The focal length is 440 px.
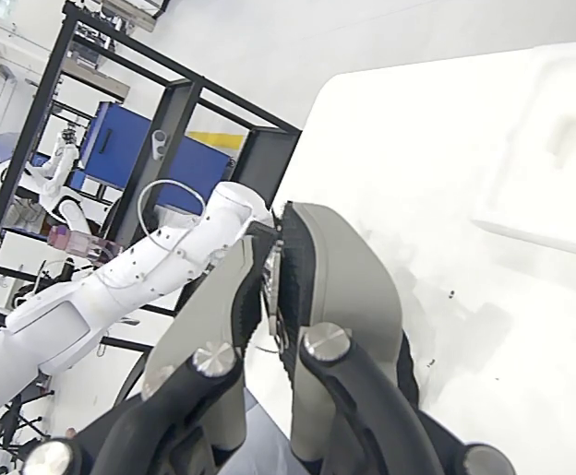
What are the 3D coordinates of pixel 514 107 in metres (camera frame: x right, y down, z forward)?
(0.270, -0.157, 0.522)

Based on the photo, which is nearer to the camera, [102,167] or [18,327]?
[18,327]

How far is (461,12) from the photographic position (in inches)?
58.35

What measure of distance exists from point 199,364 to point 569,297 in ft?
1.406

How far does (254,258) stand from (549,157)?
16.65 inches

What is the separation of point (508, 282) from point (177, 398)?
0.459 m

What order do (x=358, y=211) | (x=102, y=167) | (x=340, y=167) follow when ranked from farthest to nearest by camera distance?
(x=102, y=167) > (x=340, y=167) > (x=358, y=211)

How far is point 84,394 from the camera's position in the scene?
365.8 cm

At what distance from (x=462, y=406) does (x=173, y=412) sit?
1.495 feet

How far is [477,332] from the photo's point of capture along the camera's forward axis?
47.1 centimetres

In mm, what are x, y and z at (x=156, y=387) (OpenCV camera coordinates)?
(-25, 28, 82)

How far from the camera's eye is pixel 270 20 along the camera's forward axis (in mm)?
2934

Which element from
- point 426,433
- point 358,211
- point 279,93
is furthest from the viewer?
point 279,93

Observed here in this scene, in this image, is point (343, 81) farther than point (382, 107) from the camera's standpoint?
Yes

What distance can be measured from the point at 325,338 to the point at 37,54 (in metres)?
6.927

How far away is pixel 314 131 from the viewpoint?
0.888 m

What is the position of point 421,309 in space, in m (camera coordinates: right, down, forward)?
(0.161, 0.088, 0.542)

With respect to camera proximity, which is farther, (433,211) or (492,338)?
(433,211)

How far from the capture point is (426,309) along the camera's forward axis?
53.5cm

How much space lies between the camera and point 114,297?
0.581 metres

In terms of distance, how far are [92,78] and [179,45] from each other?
39.13 inches

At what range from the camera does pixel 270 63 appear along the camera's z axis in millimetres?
2695

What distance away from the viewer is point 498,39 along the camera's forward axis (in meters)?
1.318
